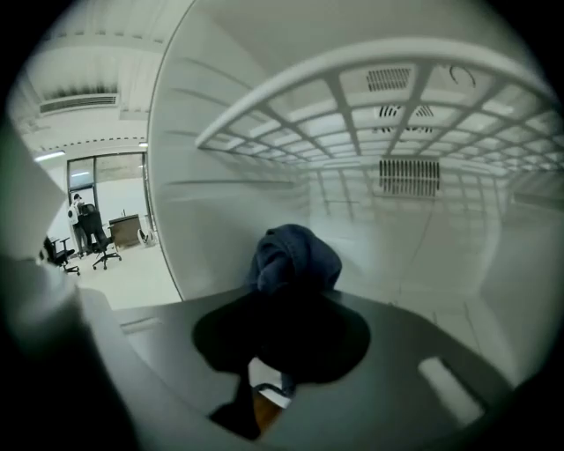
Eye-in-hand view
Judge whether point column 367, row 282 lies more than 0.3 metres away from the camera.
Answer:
nope
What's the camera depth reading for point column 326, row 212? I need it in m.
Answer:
0.216
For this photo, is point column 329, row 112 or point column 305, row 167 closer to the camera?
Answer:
point column 329, row 112
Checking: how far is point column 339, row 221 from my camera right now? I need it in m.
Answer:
0.207
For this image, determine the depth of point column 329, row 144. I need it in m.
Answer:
0.115
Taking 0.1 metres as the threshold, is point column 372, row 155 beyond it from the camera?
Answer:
yep
